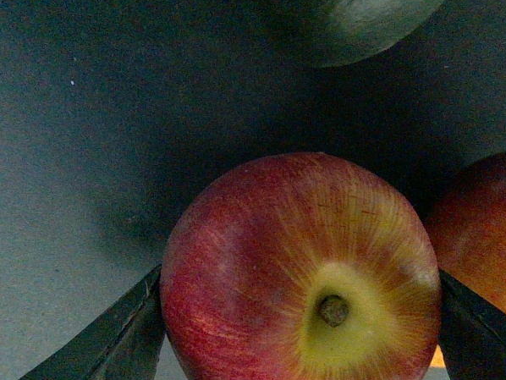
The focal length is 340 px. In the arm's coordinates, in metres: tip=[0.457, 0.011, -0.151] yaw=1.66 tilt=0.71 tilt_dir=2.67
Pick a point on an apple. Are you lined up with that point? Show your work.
Apple: pixel (300, 284)
Spot straight below the gripper: (297, 278)
Error right in the image ≈ -0.013 m
Error up in the image ≈ 0.003 m
Image right, in the arm's axes = (cos(yaw), sin(yaw)) = (cos(1.66), sin(1.66)) = (-0.089, 0.996)
Image up, in the arm's axes = (-sin(yaw), cos(yaw)) = (-0.996, -0.089)
Move = error right × image right + error up × image up = -0.013 × (-0.089, 0.996) + 0.003 × (-0.996, -0.089) = (-0.002, -0.013) m
Goal = tip + move = (0.457, 0.011) + (-0.002, -0.013) = (0.455, -0.002) m
Distance to move = √((-0.002)² + (-0.013)²) = 0.013 m
Lined up (within 0.02 m)? 0.013 < 0.02, so yes
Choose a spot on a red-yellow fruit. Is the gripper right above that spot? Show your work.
Red-yellow fruit: pixel (495, 228)
Spot straight below the gripper: (297, 278)
Error right in the image ≈ 0.070 m
Error up in the image ≈ 0.016 m
Image right, in the arm's axes = (cos(yaw), sin(yaw)) = (cos(1.66), sin(1.66)) = (-0.089, 0.996)
Image up, in the arm's axes = (-sin(yaw), cos(yaw)) = (-0.996, -0.089)
Move = error right × image right + error up × image up = 0.070 × (-0.089, 0.996) + 0.016 × (-0.996, -0.089) = (-0.022, 0.068) m
Goal = tip + move = (0.457, 0.011) + (-0.022, 0.068) = (0.435, 0.079) m
Distance to move = √((-0.022)² + 0.068²) = 0.071 m
Lined up (within 0.02 m)? 0.071 ≥ 0.02, so no
